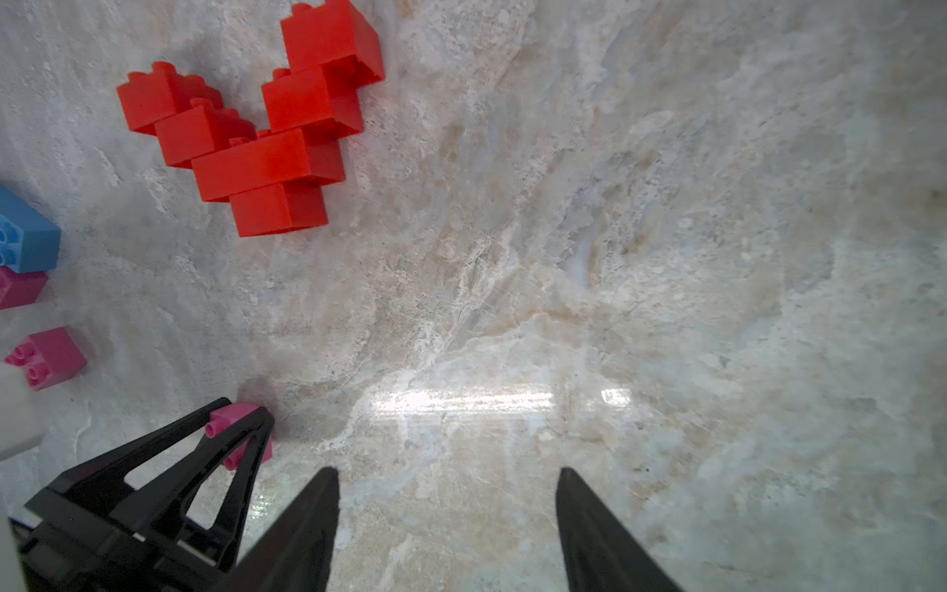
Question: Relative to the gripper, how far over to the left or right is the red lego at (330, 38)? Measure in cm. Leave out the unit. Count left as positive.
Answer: +5.2

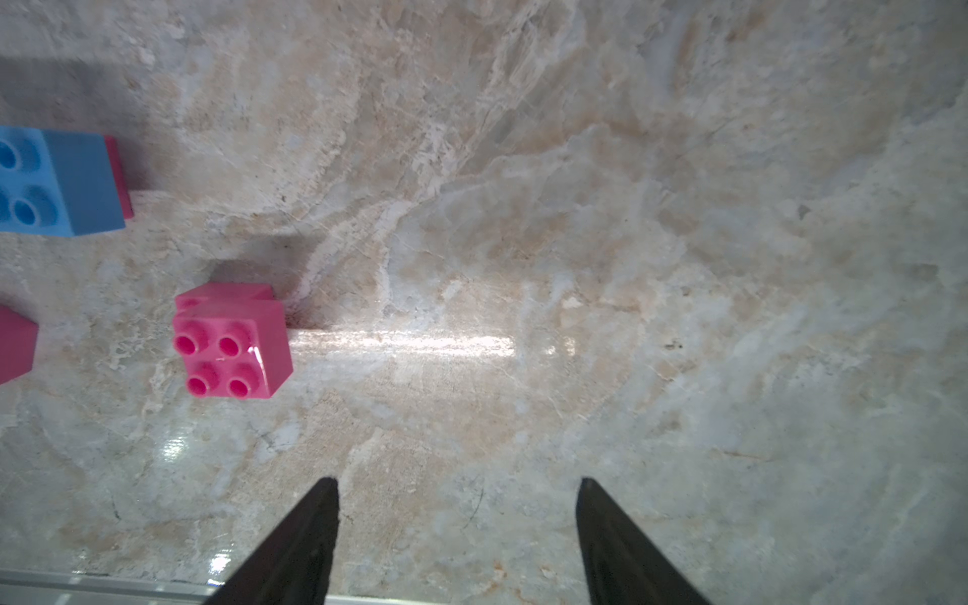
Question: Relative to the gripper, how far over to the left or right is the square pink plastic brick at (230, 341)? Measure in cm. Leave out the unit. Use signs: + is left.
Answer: +8.7

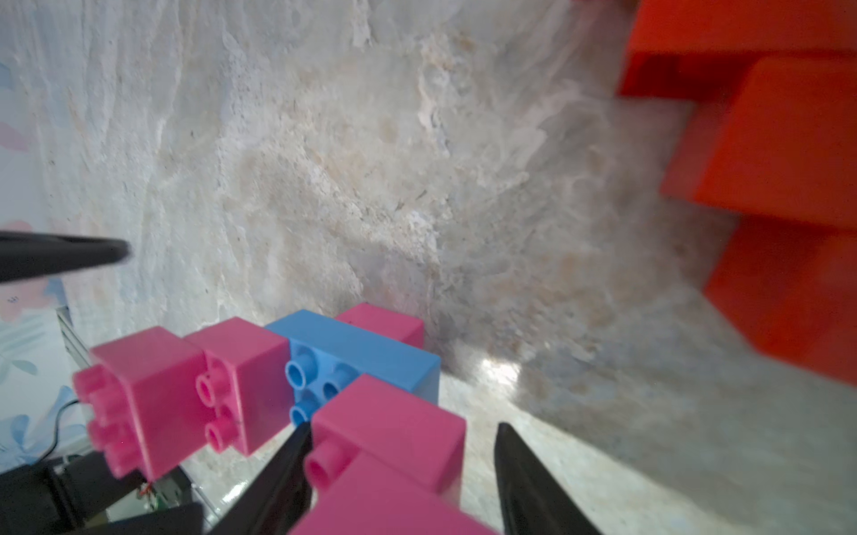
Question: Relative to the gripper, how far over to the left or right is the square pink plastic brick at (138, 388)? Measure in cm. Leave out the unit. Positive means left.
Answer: +7.3

